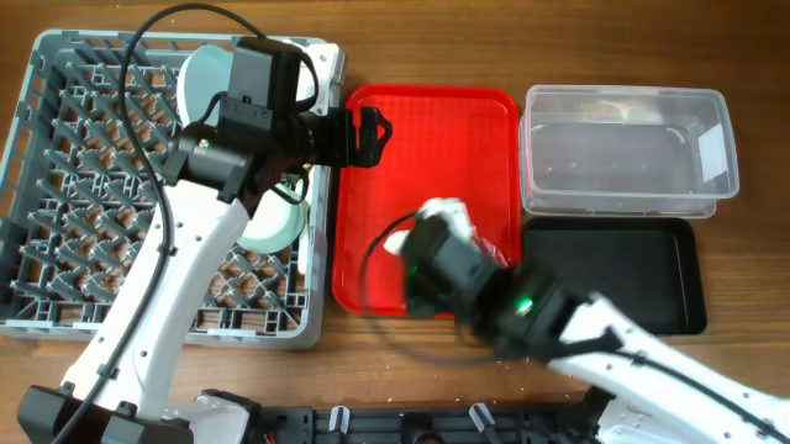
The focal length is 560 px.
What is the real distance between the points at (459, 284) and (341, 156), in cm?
20.2
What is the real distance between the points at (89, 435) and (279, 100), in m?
0.32
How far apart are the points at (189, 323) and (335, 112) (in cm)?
27.1
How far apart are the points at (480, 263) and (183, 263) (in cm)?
25.7
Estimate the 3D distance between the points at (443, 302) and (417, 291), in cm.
5.2
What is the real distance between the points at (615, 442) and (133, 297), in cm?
53.0
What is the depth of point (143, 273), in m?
0.42
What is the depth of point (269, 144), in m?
0.49
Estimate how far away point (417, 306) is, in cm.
63.5
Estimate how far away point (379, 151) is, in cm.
64.4
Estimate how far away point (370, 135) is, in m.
0.61
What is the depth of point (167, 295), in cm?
42.0
